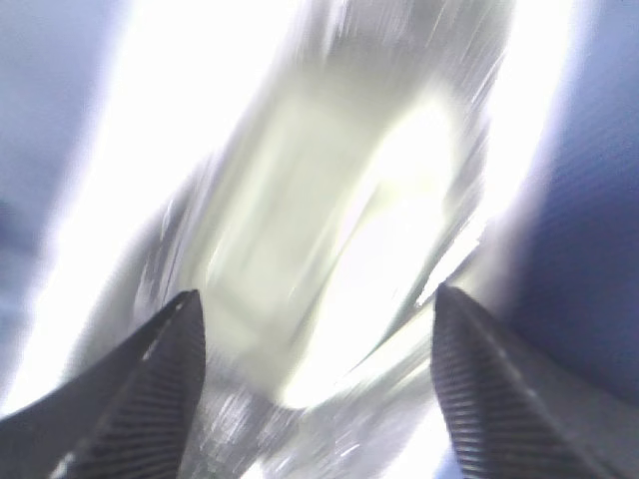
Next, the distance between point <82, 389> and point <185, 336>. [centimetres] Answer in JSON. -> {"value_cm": 3}
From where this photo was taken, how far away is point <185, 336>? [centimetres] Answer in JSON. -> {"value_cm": 10}
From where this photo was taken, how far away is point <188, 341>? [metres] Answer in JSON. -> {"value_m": 0.10}
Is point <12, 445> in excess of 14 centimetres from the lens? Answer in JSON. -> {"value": false}
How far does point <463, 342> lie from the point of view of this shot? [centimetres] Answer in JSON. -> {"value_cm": 10}
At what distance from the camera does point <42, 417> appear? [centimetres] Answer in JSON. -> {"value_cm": 7}
